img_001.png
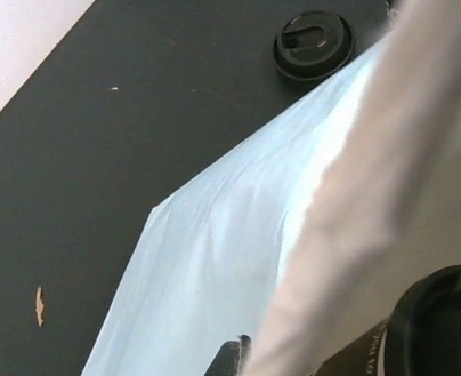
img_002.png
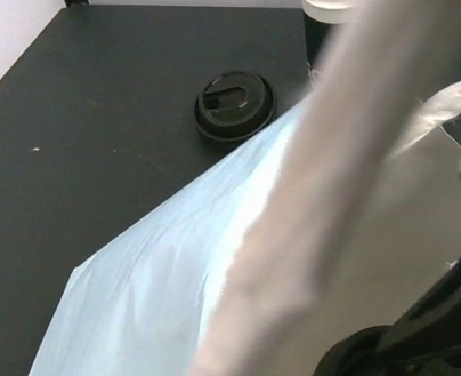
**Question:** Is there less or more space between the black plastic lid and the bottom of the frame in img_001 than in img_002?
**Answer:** more

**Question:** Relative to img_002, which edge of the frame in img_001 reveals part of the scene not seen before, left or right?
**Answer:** left

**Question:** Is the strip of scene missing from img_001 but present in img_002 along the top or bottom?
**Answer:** top

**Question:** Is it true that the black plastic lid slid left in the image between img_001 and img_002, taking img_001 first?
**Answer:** yes

